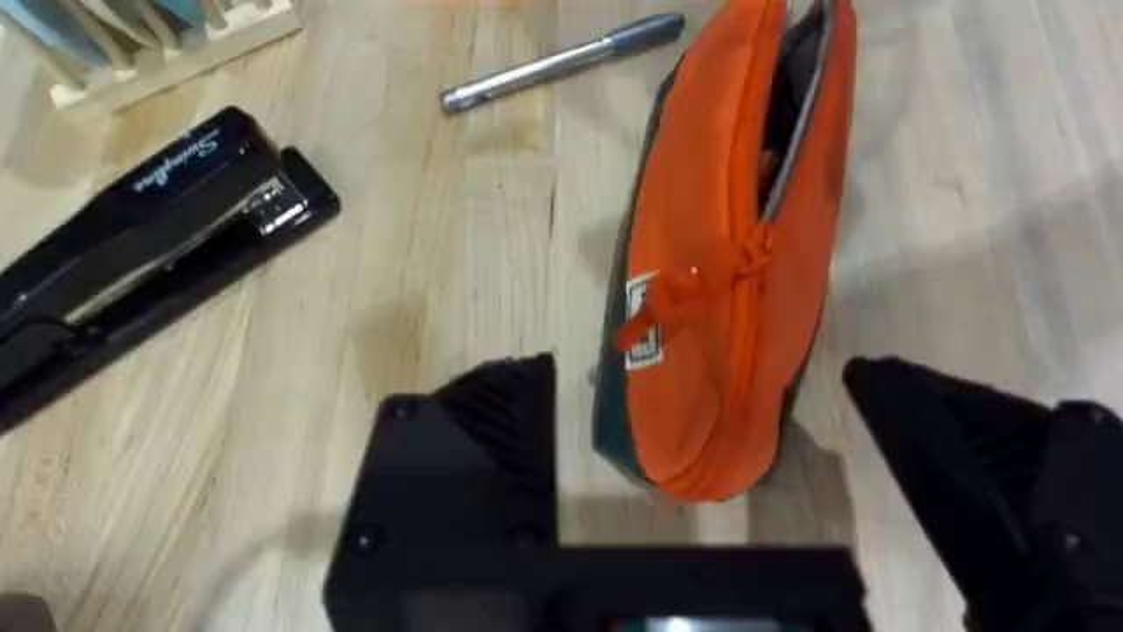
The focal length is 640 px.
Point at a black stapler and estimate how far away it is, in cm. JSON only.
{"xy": [143, 230], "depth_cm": 25.0}
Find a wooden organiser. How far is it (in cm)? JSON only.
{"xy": [167, 39], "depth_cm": 32.0}
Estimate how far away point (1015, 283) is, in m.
0.312
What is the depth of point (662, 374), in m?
0.234
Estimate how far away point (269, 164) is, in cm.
27.0
